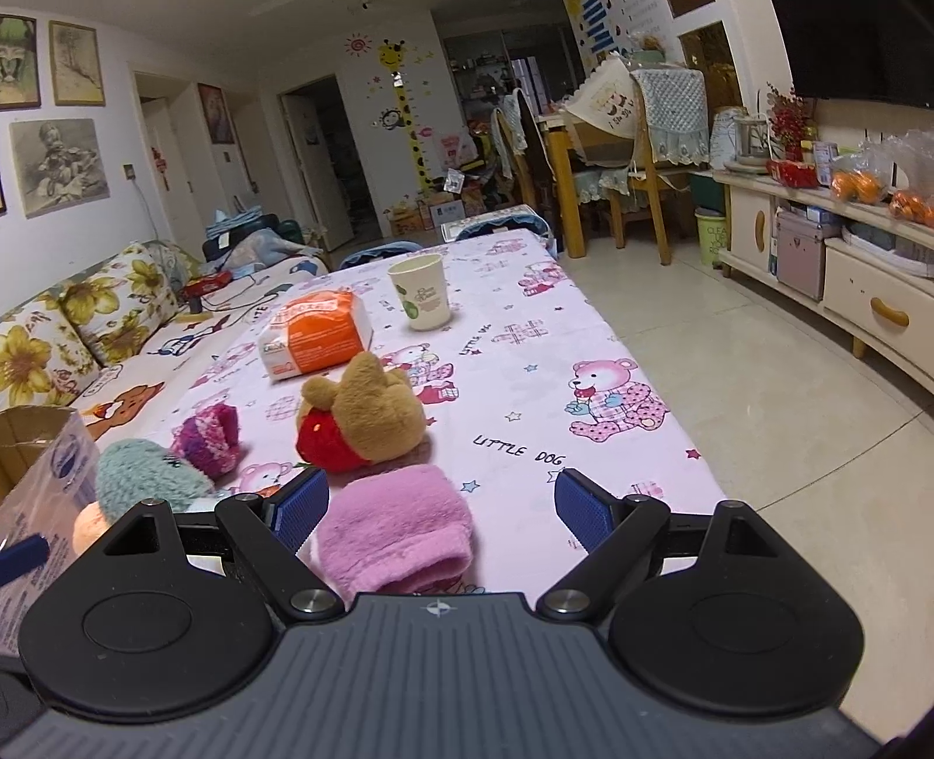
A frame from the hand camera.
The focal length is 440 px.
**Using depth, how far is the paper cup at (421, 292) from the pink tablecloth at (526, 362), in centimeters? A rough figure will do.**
15 cm

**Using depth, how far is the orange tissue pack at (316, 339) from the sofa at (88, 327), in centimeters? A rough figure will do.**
111 cm

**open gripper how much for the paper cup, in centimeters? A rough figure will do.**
5 cm

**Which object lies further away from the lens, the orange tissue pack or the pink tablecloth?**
the orange tissue pack

